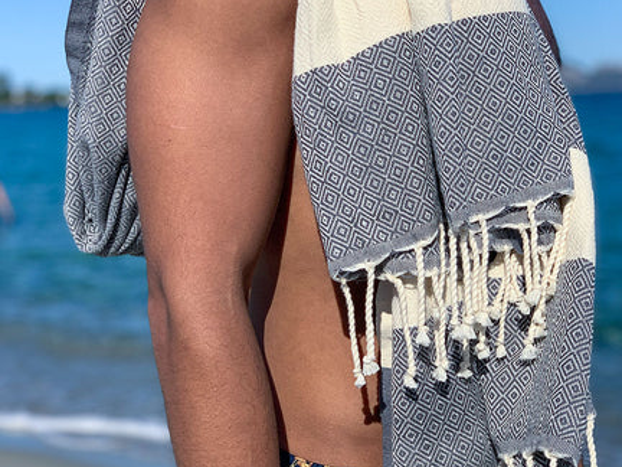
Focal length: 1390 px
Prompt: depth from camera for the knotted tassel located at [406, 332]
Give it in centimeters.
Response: 123.6

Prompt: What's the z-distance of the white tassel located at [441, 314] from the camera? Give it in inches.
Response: 48.9

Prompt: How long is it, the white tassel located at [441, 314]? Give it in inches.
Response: 5.5

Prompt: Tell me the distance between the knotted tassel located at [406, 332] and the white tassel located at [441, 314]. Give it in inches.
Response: 1.4

